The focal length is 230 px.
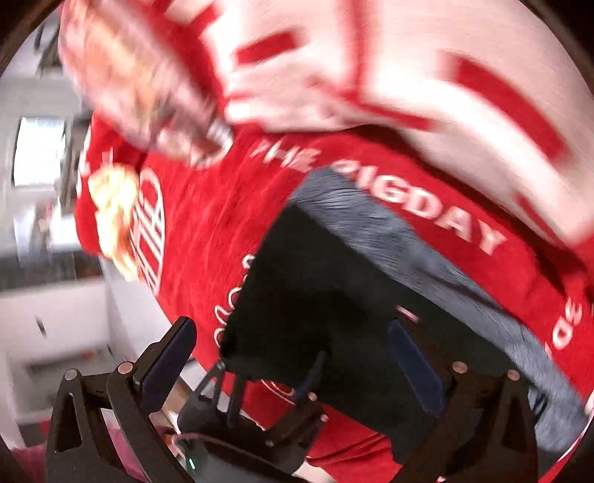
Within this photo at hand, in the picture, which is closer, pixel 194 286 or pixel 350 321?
pixel 350 321

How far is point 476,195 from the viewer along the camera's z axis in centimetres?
15.8

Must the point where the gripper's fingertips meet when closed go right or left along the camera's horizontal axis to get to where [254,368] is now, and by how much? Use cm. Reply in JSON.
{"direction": "left", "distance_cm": 3.6}

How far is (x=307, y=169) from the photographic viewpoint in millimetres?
235

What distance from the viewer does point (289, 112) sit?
17.7 cm

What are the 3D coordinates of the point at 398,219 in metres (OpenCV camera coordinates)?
(0.099, -0.030, 0.195)

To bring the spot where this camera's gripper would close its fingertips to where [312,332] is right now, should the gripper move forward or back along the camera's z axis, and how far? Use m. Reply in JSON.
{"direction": "forward", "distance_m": 0.087}

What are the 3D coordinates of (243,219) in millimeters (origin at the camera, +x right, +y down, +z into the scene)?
(-58, -40, 272)

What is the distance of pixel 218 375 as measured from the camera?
0.166m

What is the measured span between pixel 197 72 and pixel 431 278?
0.995 ft

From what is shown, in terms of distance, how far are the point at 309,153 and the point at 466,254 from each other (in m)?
0.191

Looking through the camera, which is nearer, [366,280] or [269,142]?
[366,280]

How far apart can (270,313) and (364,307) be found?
9.0 centimetres

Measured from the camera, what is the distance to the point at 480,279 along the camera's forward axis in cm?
16.1

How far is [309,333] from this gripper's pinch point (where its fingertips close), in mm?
98

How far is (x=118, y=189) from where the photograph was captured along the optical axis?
1.453 feet

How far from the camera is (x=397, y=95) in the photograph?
0.100 meters

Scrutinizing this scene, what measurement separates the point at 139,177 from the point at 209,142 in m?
0.341

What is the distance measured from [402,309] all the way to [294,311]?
0.103 metres

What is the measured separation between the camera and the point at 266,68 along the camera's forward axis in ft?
0.443

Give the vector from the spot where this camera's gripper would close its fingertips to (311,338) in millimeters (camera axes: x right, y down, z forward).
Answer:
(19, 48, 86)

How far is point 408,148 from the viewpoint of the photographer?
0.604 ft

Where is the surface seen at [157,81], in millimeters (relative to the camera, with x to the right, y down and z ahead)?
(-136, -174, 155)

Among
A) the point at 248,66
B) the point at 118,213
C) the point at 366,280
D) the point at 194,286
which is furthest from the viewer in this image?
the point at 118,213

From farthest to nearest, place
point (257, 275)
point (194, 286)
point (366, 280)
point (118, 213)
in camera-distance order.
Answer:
point (118, 213) > point (194, 286) > point (257, 275) > point (366, 280)

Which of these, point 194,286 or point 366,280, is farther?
point 194,286

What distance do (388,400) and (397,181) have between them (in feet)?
0.726
